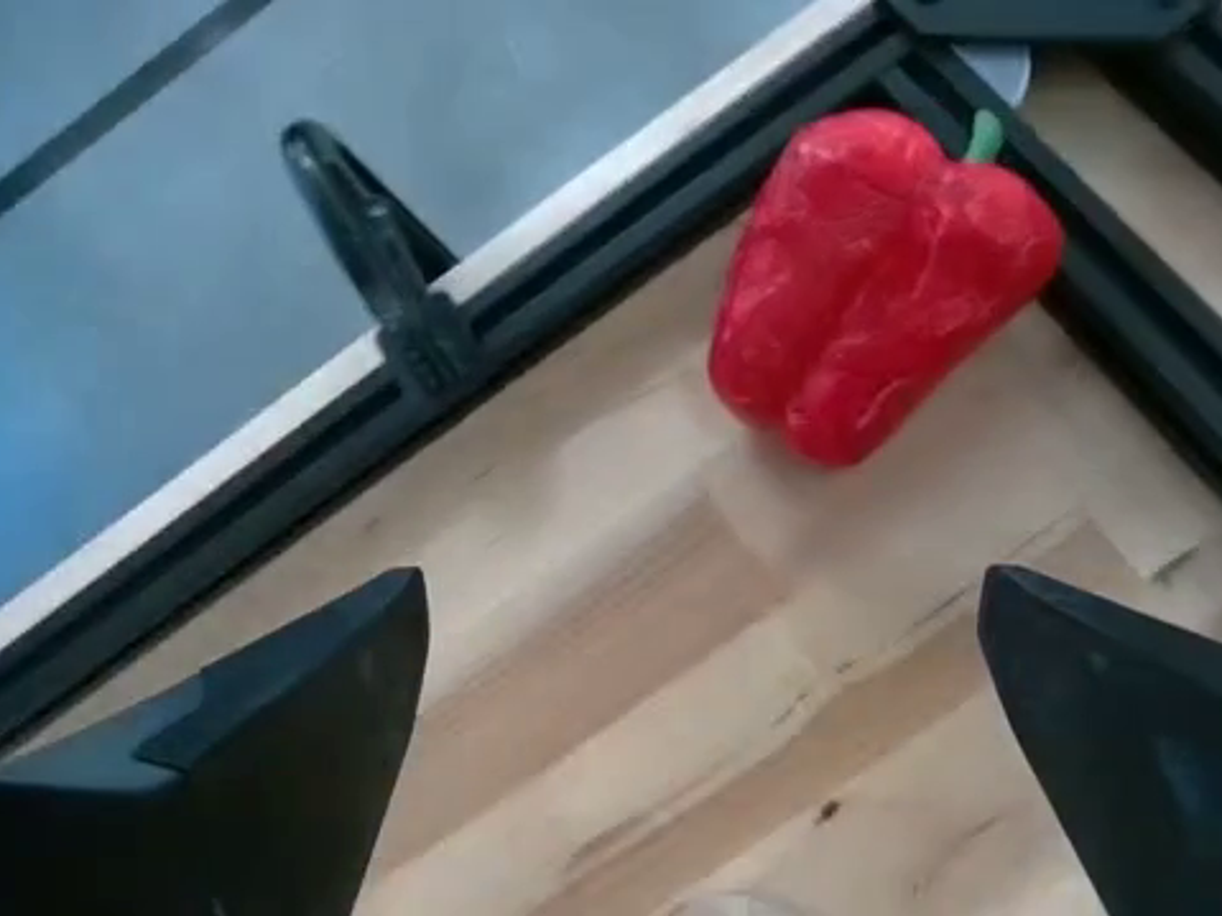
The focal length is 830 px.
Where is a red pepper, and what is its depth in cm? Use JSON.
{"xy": [883, 243], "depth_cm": 17.5}
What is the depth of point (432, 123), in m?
1.240
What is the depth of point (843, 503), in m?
0.222
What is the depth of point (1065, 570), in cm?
20.6
